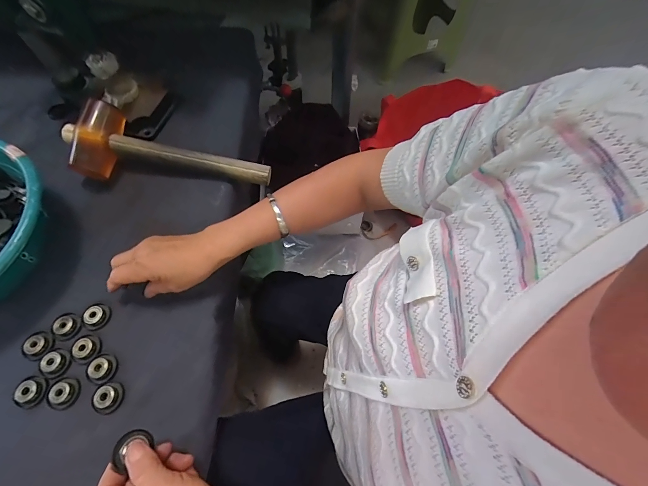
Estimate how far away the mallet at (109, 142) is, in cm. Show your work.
Edge pixels: (80, 113), (264, 186)
True size ≈ 29.3 cm
Apparent size = √((264 - 80)² + (186 - 113)²) = 198 px
Focal length ≈ 310 px
Depth = focal length × true size / apparent size = 310 × 29.3 / 198 = 45.9 cm
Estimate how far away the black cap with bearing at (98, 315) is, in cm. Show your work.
Edge pixels: (82, 316), (110, 316)
True size ≈ 3.5 cm
Apparent size = 110 - 82 = 28 px
Depth = focal length × true size / apparent size = 310 × 3.5 / 28 = 38.8 cm
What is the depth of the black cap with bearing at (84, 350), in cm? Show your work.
Edge pixels: (71, 348), (100, 348)
True size ≈ 3.5 cm
Apparent size = 100 - 71 = 29 px
Depth = focal length × true size / apparent size = 310 × 3.5 / 29 = 37.4 cm
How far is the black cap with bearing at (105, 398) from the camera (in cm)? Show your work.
Edge pixels: (91, 398), (123, 398)
True size ≈ 3.5 cm
Apparent size = 123 - 91 = 32 px
Depth = focal length × true size / apparent size = 310 × 3.5 / 32 = 33.9 cm
